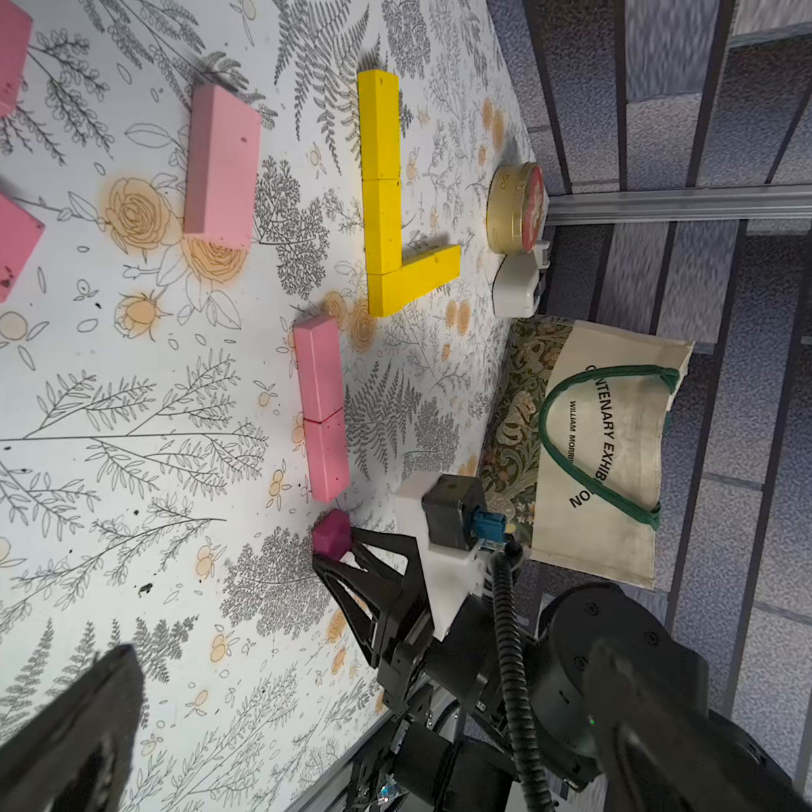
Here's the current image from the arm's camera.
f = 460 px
Cutting a strip off one side of this photo to lose the pink brick seen at <318, 331> but keep the black ribbed conduit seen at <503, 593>, which side should I cut, left or right?
left
A tight bounding box around the pink brick seen at <318, 331> must grow to also include the black ribbed conduit. Which side edge has to be pushed outward, the right or left one?
right
If the photo is revealed on screen with a downward wipe, which of the pink brick seen at <318, 331> or the black ribbed conduit shows up first?
the pink brick
